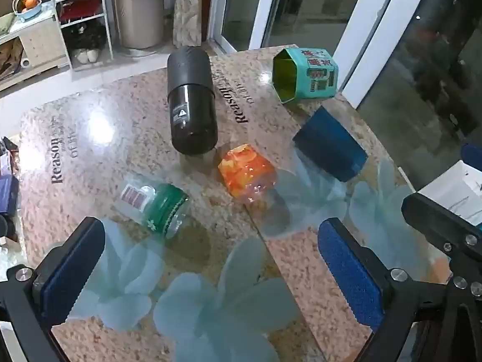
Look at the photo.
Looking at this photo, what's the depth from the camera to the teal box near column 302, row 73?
388 mm from the camera.
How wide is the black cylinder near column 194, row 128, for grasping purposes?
Close to 66 mm.
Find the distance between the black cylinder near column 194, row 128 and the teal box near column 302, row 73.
Somewhere around 202 mm.
